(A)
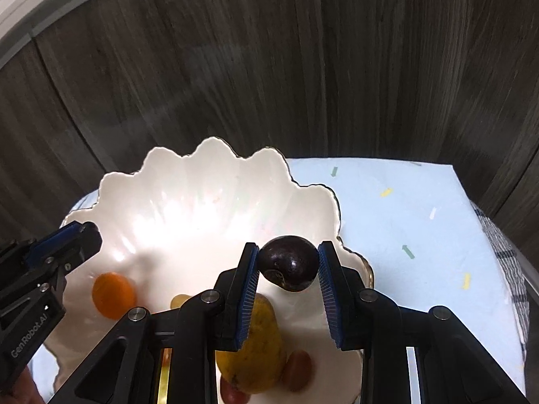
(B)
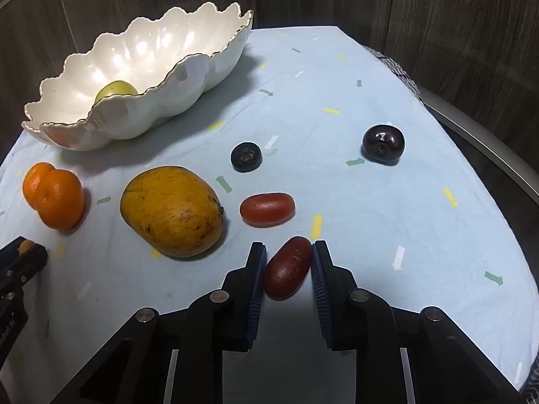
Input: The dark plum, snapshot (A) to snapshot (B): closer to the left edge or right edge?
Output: Right edge
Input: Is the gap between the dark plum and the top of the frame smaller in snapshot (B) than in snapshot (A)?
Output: Yes
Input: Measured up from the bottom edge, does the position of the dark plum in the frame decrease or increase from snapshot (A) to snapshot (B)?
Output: Increase
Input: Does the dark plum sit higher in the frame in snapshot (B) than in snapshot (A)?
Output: Yes
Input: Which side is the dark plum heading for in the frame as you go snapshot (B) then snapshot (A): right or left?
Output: Left
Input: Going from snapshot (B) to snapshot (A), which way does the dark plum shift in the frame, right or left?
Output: Left
